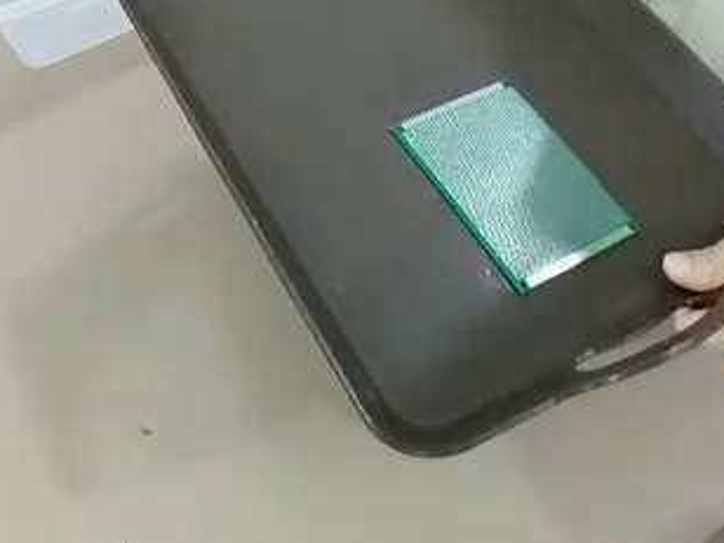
**Question:** Identify whichever of the point at (419,405) and the point at (372,114) lies farther from the camera.
A: the point at (372,114)
B: the point at (419,405)
**Answer:** A

**Question:** Report the depth value at the point at (139,311).
A: 0.620 metres
B: 1.011 metres
**Answer:** A

**Question:** Say the depth of the point at (668,492).
A: 0.557 metres
B: 1.424 metres
C: 2.278 metres
D: 0.890 metres
**Answer:** A

**Question:** distance from camera to the point at (85,302)?
A: 1.700 metres
B: 1.029 metres
C: 0.623 metres
D: 0.377 metres
**Answer:** C

